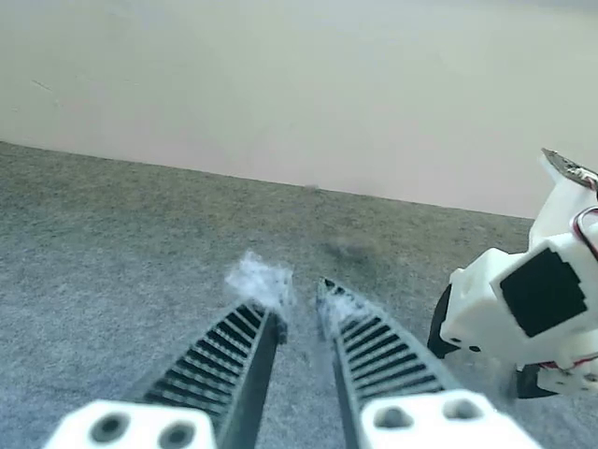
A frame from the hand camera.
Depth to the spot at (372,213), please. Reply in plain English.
Relative to the camera, the spot at (372,213) sits at a depth of 445mm.
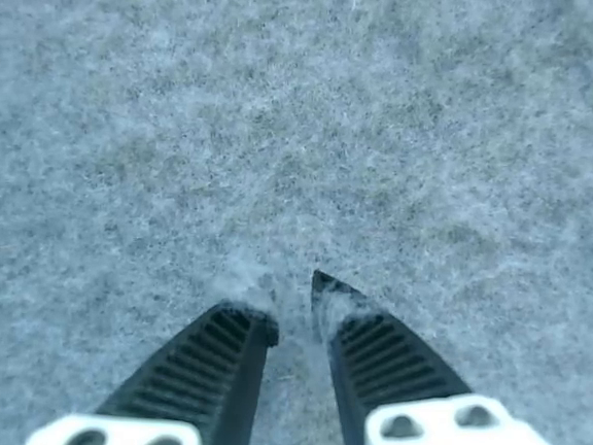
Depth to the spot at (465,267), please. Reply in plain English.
Relative to the camera, the spot at (465,267) sits at a depth of 131mm.
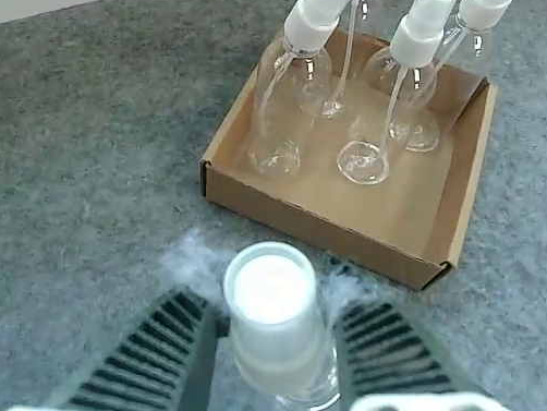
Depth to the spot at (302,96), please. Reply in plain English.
Relative to the camera, the spot at (302,96) sits at a depth of 286mm.
